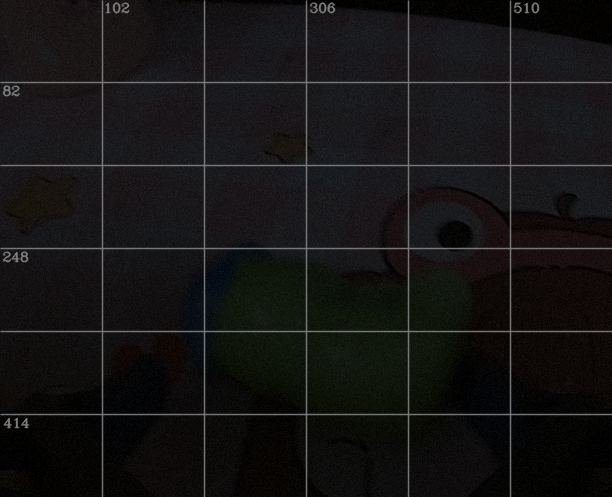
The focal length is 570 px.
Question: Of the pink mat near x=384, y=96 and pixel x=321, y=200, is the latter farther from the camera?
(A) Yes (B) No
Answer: (B)

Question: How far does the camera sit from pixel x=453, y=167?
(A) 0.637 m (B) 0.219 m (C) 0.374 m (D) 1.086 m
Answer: (B)

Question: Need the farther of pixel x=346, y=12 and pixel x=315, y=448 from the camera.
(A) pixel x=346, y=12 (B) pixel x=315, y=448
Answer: (A)

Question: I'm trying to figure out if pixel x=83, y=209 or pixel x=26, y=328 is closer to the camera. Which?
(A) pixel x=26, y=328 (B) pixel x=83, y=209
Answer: (A)

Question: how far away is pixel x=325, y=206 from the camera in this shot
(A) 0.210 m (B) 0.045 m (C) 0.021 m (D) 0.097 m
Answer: (A)

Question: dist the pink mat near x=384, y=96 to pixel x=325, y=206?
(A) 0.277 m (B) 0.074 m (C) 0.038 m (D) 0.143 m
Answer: (B)

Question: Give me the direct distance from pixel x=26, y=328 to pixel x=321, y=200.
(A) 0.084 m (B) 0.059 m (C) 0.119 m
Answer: (C)

